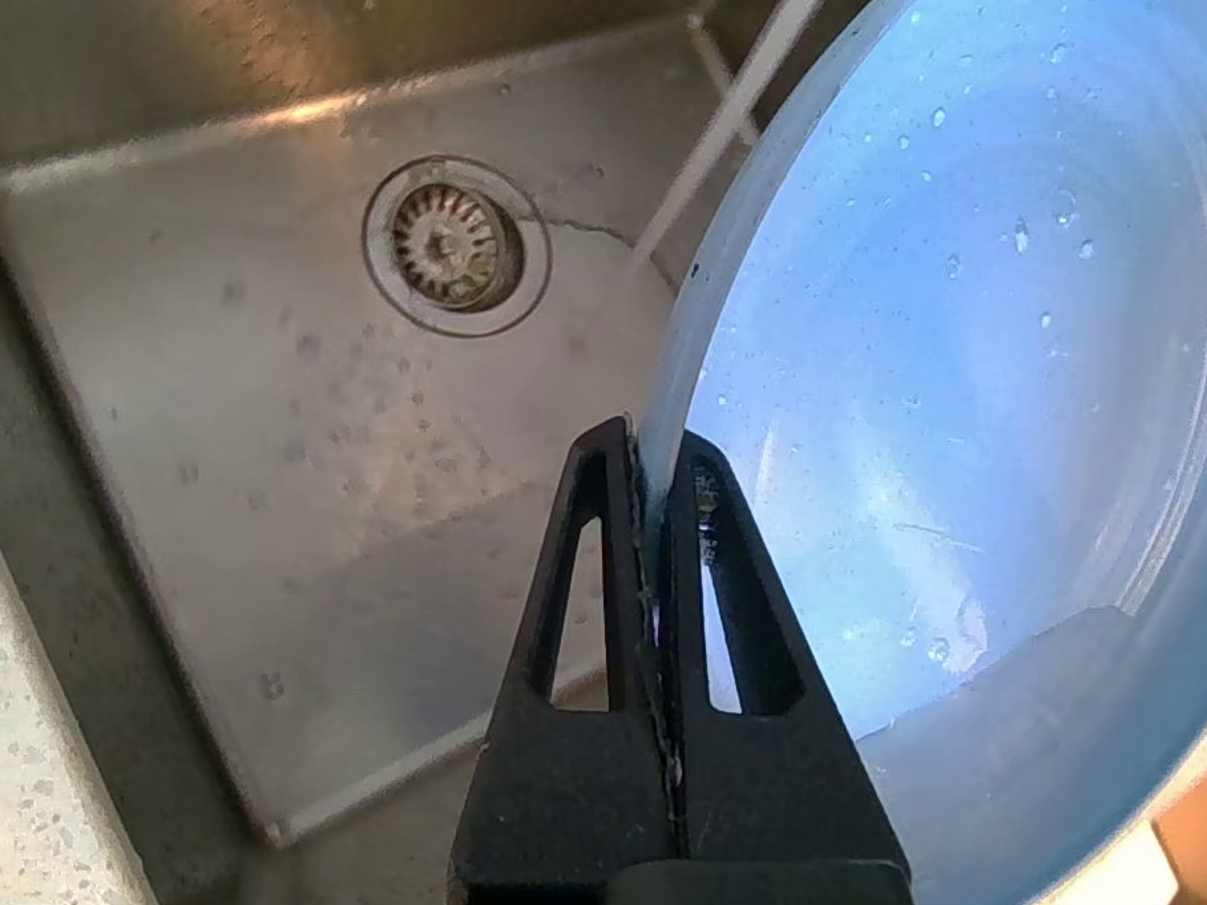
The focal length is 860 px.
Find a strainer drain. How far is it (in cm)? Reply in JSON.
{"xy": [456, 245], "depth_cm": 51.5}
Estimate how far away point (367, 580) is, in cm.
47.6
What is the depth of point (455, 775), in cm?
46.1
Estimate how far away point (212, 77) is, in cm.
43.7
